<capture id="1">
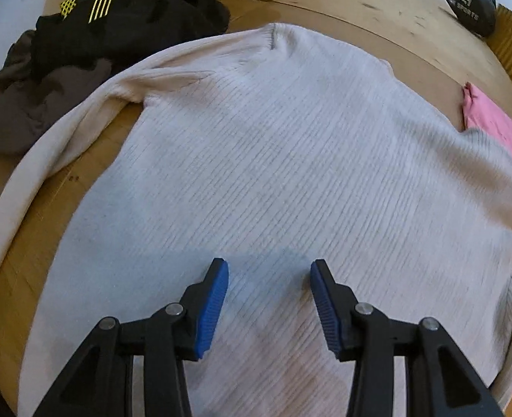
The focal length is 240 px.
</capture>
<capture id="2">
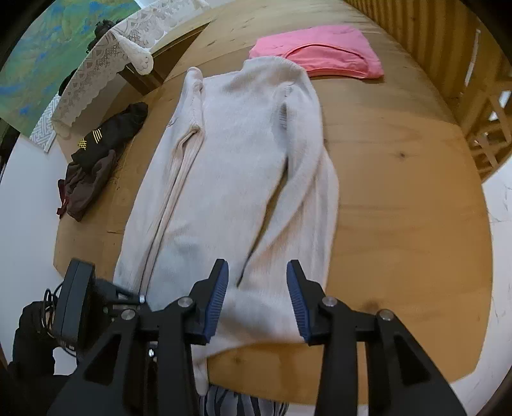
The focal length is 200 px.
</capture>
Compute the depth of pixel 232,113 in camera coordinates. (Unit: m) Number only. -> 0.301
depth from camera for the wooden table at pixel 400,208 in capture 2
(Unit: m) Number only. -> 0.189
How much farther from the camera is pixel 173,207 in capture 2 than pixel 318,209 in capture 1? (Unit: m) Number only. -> 0.134
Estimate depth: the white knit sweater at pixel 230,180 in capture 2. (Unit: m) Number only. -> 0.261
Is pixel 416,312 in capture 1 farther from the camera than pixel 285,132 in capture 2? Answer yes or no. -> No
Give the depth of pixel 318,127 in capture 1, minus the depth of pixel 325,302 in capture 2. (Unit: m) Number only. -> 0.088
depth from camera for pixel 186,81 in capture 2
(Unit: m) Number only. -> 0.329
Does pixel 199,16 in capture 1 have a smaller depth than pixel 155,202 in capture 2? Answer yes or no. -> Yes
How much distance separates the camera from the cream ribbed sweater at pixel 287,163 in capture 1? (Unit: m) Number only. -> 0.152
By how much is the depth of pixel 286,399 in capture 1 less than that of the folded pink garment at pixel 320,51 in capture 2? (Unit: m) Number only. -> 0.179
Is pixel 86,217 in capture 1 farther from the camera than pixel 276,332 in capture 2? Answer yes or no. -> No
